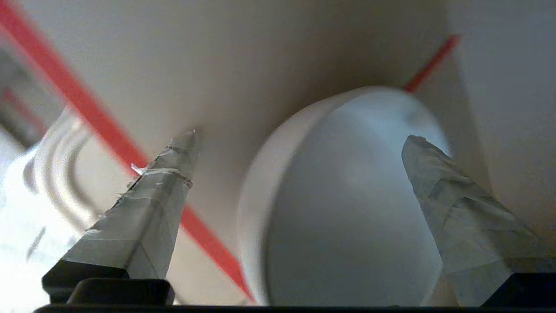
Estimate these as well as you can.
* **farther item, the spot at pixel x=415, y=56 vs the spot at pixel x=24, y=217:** The spot at pixel x=24, y=217
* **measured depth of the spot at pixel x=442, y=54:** 236 millimetres
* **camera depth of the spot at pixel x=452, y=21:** 232 millimetres
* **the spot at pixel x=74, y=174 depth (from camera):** 205 millimetres
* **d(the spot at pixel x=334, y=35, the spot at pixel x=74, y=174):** 205 millimetres
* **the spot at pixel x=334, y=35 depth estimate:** 176 millimetres
